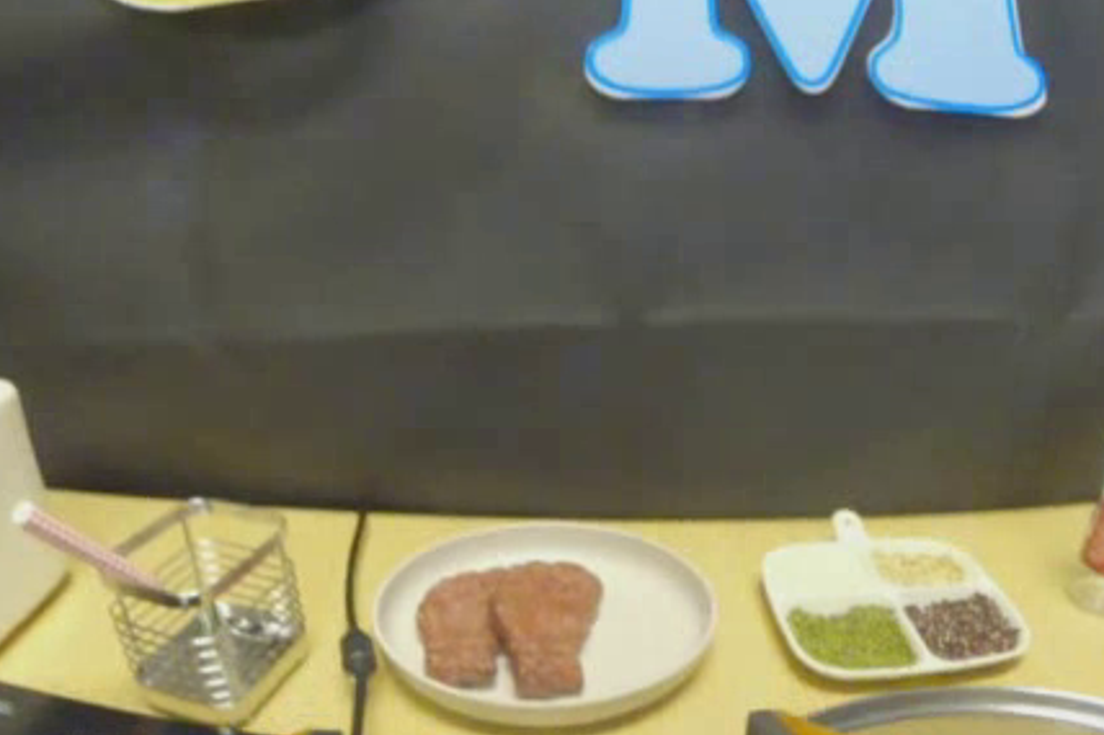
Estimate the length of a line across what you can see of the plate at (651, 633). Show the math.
Physical size ≈ 21.2 cm
Opposite edges: (372, 625), (715, 625)
Size in the image = 715 − 372 = 343 px
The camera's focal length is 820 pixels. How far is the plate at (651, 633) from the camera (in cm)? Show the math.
Depth = focal length × physical size ÷ size in the image = 820 × 21.2 ÷ 343 = 50.7 cm
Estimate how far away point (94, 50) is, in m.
0.56
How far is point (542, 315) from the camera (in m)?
0.61
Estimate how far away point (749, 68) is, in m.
0.55
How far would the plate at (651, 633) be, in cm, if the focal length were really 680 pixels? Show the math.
Depth = focal length × physical size ÷ size in the image = 680 × 21.2 ÷ 343 = 42.0 cm
